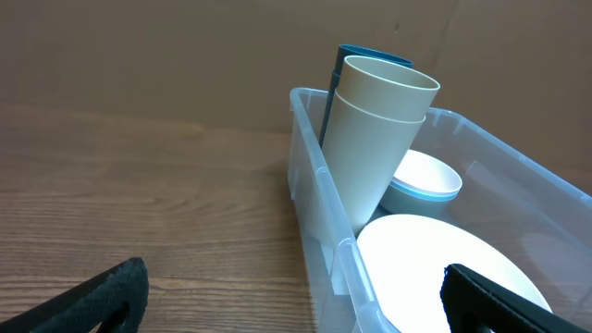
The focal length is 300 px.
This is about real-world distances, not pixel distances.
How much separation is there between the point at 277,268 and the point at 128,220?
177 mm

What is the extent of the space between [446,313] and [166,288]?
0.253 m

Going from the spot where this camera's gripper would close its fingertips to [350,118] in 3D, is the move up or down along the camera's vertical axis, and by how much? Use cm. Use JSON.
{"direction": "up", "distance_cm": 7.7}

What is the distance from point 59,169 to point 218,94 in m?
0.283

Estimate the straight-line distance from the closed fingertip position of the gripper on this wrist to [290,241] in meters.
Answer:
0.265

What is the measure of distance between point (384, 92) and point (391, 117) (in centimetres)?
2.2

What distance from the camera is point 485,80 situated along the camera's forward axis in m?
0.630

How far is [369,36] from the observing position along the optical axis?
0.554 metres

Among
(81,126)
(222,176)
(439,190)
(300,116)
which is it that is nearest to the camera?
(300,116)

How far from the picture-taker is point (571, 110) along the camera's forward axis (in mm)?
699

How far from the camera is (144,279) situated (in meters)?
0.095

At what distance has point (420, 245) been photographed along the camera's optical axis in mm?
348

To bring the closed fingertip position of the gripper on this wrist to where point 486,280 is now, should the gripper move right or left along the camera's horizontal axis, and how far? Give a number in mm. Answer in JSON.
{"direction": "right", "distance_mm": 51}

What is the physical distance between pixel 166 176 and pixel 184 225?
0.107 m

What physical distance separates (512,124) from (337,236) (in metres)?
0.724

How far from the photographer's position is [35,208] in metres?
0.326

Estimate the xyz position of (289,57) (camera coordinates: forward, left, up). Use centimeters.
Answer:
(55.6, 1.3, 20.3)

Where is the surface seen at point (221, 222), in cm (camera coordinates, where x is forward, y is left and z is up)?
(36.1, 9.1, -6.6)

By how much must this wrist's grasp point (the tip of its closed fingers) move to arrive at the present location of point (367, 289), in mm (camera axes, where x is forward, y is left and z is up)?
(48, -35, -25)

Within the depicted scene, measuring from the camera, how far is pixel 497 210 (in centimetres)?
38.2

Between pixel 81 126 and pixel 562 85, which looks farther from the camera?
pixel 562 85

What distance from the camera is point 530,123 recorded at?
0.703m

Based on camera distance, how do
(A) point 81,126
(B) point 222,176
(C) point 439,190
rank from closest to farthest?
(C) point 439,190
(B) point 222,176
(A) point 81,126

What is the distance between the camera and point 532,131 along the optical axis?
2.351 ft

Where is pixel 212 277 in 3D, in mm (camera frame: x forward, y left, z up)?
(291, 82, -107)

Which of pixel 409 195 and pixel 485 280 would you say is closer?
pixel 485 280
